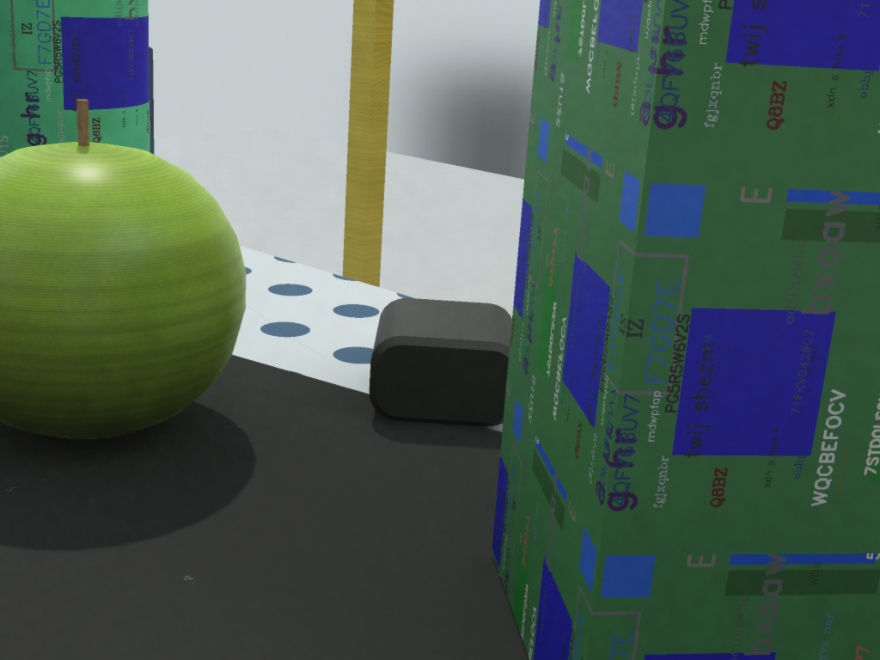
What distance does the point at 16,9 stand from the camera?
0.34 m

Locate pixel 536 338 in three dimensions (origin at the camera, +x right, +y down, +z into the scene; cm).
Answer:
(1.6, 0.1, 19.4)

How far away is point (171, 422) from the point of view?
283 millimetres

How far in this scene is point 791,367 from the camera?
0.15 meters

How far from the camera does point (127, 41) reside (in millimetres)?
366

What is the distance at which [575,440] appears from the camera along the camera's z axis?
0.550 ft

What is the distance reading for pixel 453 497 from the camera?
0.25m

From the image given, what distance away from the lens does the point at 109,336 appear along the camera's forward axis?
0.24m

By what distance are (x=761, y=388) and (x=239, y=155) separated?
5.68 metres

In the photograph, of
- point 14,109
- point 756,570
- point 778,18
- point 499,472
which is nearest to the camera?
point 778,18

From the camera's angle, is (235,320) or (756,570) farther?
(235,320)

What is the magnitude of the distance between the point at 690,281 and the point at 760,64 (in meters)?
0.03

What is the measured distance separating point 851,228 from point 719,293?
1.8 centimetres

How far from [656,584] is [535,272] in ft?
0.20

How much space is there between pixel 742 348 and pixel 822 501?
0.03 metres

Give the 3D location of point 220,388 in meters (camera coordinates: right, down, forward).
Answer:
(-0.059, 0.016, 0.307)

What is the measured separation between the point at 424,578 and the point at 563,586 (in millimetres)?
52

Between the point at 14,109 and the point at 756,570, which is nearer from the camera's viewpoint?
the point at 756,570

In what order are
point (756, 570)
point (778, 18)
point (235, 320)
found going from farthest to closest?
point (235, 320) > point (756, 570) > point (778, 18)

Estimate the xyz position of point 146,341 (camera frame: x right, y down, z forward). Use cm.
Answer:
(-6.2, 0.2, 24.2)

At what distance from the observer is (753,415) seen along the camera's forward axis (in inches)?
5.94

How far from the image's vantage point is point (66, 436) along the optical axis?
259mm

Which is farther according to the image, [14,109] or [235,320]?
[14,109]
